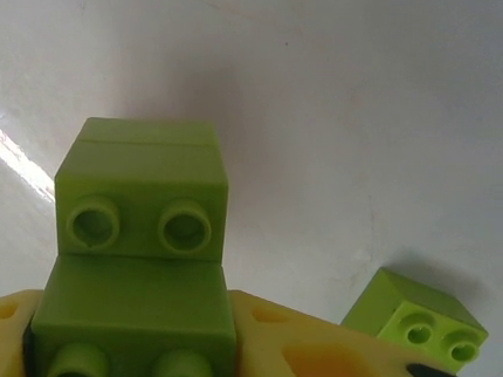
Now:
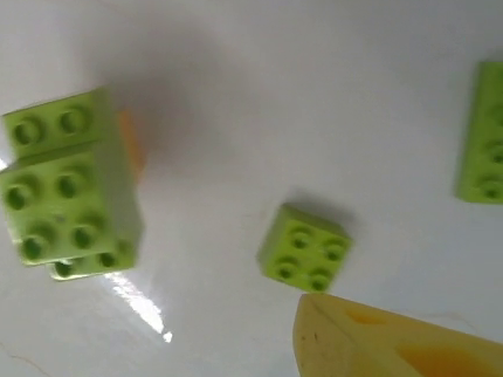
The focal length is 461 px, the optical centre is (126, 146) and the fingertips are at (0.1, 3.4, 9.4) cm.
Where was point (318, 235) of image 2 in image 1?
[441, 325]
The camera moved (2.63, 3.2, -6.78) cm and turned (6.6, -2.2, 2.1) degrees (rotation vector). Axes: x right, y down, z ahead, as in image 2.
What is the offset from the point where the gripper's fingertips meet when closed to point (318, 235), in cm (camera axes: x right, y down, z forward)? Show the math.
Match in image 1: (441, 325)
Lens distortion: small
With the camera's turn undone = (441, 325) rotated by (-6.6, 2.2, -2.1) degrees = (494, 382)
Shift in x = 494 − 318 = 176 px
Pixels from centre = 494 − 126 = 368 px
Depth = (focal length × move right − pixels from centre × move ahead) ÷ shift = (461 × 2.63 − 368 × (-6.78)) ÷ 176 = (1212.43 − (-2495.04)) ÷ 176 = 3707.47 ÷ 176 = 21.1 cm
Right of the camera = (x − centre x) × depth ÷ focal length = (318 − 126) × 21.1 ÷ 461 = 8.8 cm
Down from the camera = (y − centre y) × depth ÷ focal length = (235 − 146) × 21.1 ÷ 461 = 4.1 cm
Offset = (right, down, depth) − fingertips = (8.8, 4.1, 21.1) − (0.1, 3.4, 9.4) = (8.7, 0.7, 11.7) cm
Between the fingers? no
